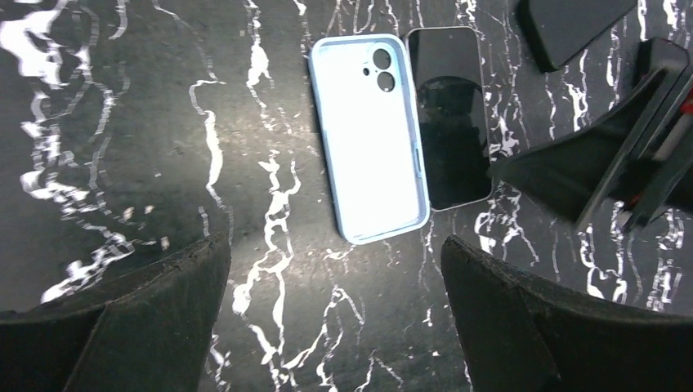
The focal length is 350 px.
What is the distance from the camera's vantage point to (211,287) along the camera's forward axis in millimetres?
128

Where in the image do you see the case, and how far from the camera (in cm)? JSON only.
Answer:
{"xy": [372, 135], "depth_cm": 27.1}

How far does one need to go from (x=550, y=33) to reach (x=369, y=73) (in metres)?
0.190

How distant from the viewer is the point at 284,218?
25.4 centimetres

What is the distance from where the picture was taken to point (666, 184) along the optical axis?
0.201m

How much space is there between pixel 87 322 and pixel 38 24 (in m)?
0.216

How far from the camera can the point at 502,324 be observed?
0.093m

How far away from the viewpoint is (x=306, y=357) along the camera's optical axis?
0.873 feet

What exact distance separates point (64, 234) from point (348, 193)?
182 mm

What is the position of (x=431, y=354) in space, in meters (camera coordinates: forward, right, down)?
(0.308, 0.080, 0.136)

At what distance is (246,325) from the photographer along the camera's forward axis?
24.8 cm

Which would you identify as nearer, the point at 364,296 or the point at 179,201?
the point at 179,201

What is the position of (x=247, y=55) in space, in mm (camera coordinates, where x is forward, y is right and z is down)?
(237, -63, -97)

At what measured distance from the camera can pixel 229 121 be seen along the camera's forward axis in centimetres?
23.6

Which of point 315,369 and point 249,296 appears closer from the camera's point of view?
point 249,296

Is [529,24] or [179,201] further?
[529,24]

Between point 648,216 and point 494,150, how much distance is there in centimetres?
13.2

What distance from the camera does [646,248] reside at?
41.2cm
